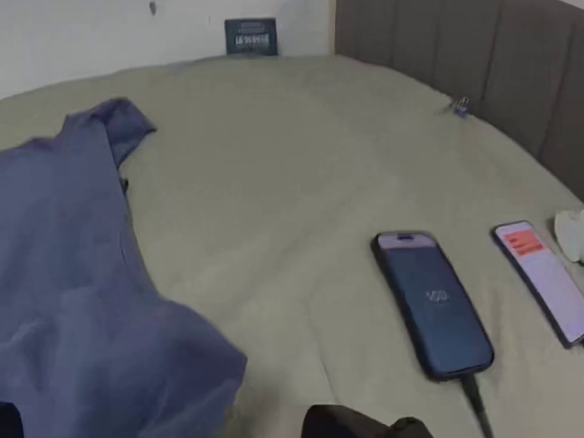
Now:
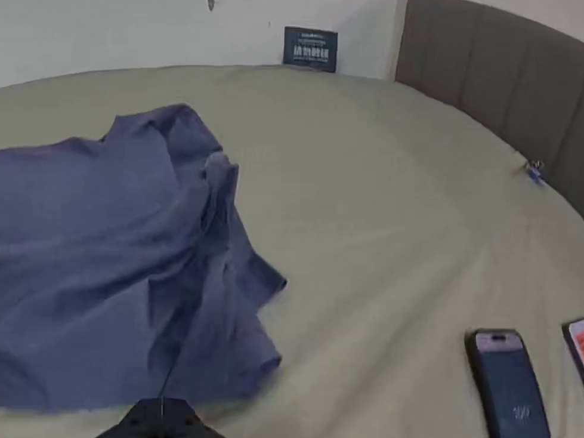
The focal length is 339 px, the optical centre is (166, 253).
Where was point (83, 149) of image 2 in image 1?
[42, 145]
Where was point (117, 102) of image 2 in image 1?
[67, 105]
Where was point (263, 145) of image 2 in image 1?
[193, 122]
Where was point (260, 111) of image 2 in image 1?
[195, 96]
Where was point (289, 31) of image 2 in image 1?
[228, 23]
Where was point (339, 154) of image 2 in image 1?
[260, 120]
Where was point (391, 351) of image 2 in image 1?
[292, 255]
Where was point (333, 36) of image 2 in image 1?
[271, 22]
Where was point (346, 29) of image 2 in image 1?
[282, 14]
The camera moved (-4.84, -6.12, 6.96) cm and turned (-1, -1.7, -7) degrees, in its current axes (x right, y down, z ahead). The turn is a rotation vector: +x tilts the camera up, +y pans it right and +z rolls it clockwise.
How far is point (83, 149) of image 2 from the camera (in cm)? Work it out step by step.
Same point in image 1: (42, 145)
Lens distortion: too large to triangulate
Estimated depth ≈ 40.9 cm
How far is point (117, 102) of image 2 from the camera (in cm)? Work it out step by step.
Same point in image 1: (67, 105)
Lens distortion: too large to triangulate
Estimated depth ≈ 60.2 cm
